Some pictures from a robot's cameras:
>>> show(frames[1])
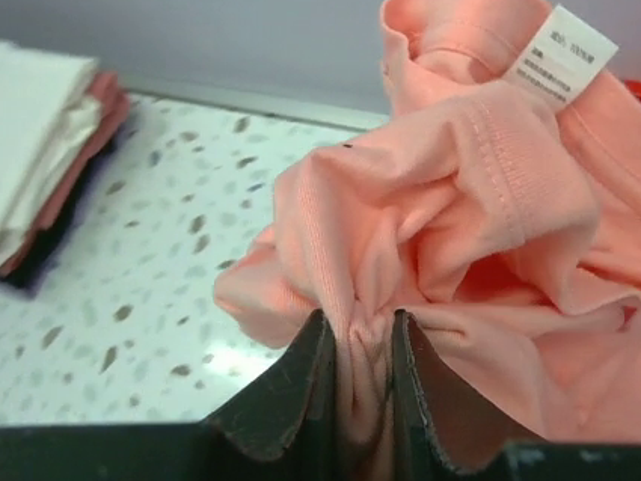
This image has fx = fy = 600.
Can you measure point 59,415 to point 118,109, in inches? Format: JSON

{"value_in": 12.2}

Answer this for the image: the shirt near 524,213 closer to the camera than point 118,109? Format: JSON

{"value": true}

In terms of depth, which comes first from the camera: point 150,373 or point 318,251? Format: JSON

{"value": "point 318,251"}

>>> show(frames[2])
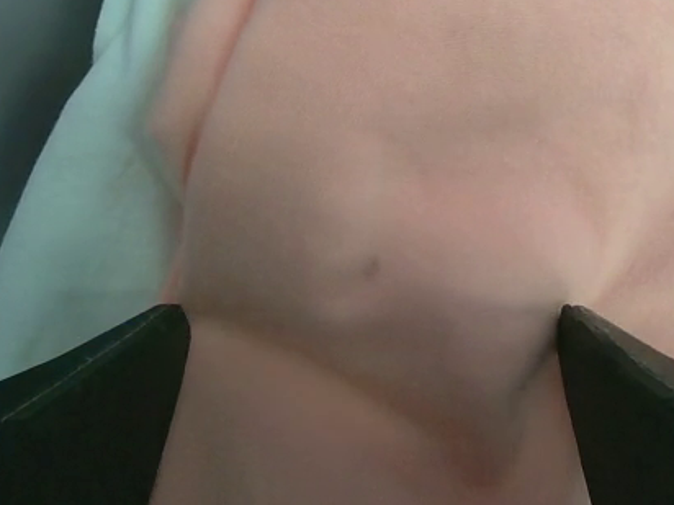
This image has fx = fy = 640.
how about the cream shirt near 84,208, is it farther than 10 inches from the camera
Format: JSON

{"value": false}

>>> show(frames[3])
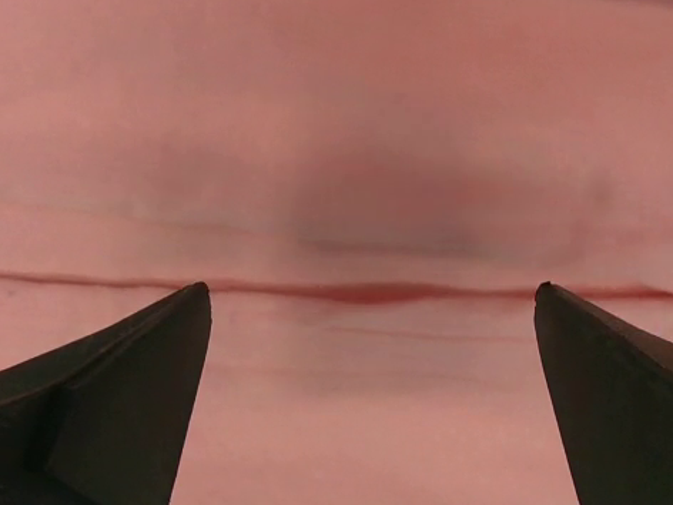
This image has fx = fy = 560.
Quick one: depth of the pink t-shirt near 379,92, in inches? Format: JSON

{"value_in": 6.8}

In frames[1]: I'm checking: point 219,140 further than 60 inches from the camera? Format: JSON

{"value": false}

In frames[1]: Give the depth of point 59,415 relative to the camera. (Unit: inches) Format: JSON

{"value_in": 22.6}

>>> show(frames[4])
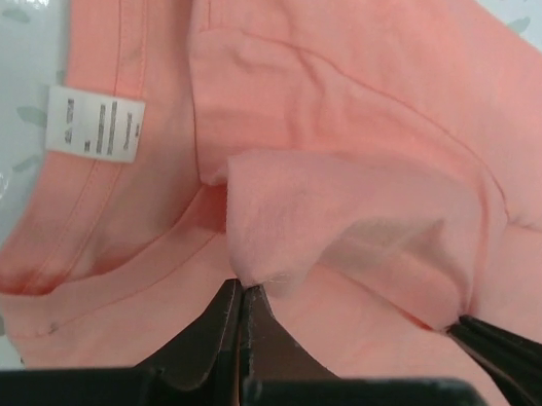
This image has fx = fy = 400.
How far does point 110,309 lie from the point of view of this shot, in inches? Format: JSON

{"value_in": 7.3}

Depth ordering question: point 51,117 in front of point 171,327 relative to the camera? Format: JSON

{"value": true}

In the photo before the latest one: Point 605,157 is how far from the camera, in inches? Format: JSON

{"value_in": 7.0}

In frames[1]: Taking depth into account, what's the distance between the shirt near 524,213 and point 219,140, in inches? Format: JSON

{"value_in": 21.2}

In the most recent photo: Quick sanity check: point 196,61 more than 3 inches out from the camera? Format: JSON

{"value": true}

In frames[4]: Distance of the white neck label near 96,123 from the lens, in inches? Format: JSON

{"value_in": 6.4}

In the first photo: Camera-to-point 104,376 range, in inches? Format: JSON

{"value_in": 22.7}

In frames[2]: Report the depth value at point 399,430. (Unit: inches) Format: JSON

{"value_in": 5.5}

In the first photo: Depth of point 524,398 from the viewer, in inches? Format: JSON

{"value_in": 5.8}

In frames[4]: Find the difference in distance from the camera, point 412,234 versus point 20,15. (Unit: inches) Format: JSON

{"value_in": 1.8}

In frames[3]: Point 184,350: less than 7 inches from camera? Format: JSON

{"value": true}

